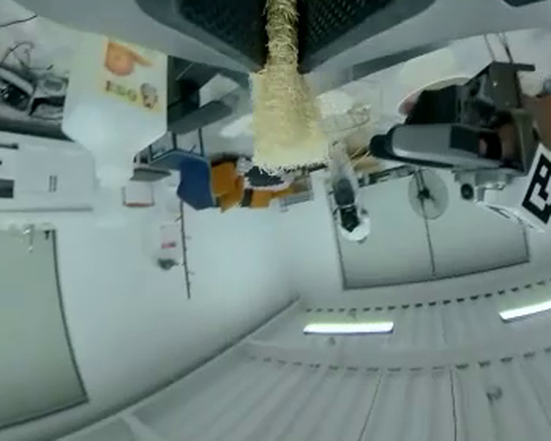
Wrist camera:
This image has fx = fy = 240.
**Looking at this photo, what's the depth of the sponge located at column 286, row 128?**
It's 0.3 ft away.

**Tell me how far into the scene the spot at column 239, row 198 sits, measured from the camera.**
I'd say 10.4 ft.

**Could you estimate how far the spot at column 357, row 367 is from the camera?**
Close to 8.8 ft.

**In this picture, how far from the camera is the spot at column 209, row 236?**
It's about 11.4 ft away.

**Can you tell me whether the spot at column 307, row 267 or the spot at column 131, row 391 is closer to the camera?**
The spot at column 131, row 391 is closest.

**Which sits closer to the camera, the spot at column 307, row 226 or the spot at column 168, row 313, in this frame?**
The spot at column 168, row 313, it seems.

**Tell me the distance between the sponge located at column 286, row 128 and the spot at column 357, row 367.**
Approximately 10.9 ft.

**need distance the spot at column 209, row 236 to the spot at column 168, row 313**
Estimated: 4.0 ft.

